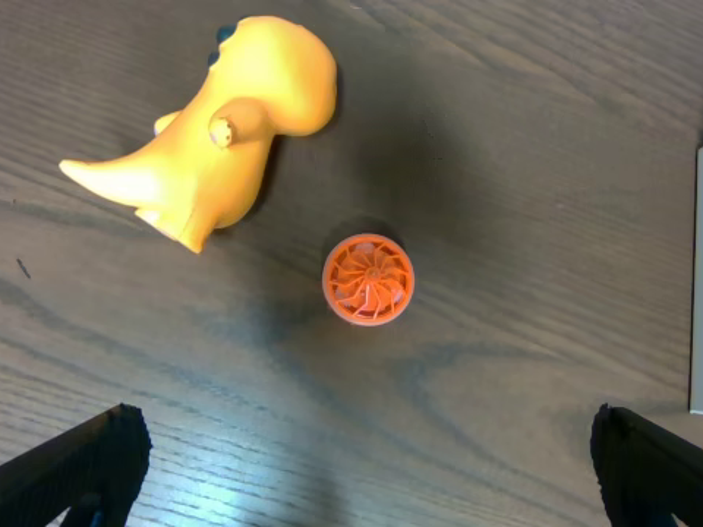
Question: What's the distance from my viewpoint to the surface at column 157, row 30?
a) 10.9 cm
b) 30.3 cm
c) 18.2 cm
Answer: b) 30.3 cm

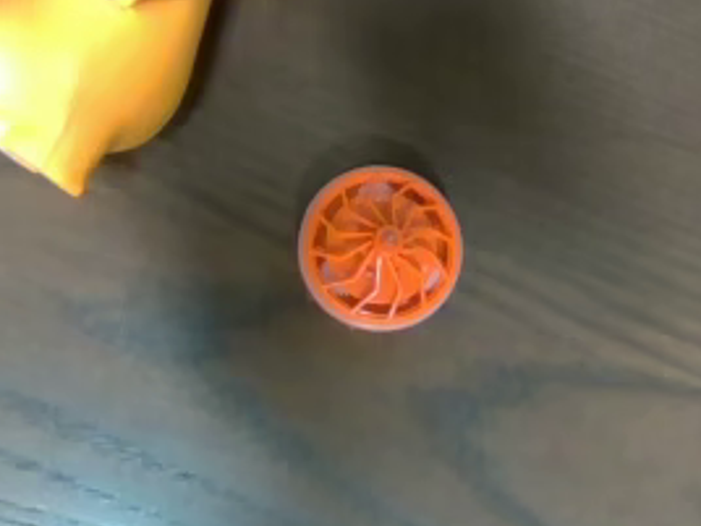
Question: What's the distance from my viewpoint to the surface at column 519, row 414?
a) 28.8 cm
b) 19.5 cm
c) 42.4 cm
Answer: a) 28.8 cm

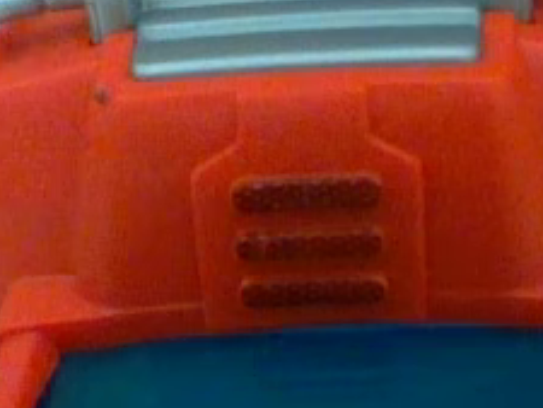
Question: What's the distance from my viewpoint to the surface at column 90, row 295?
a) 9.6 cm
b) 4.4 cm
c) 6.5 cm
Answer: c) 6.5 cm

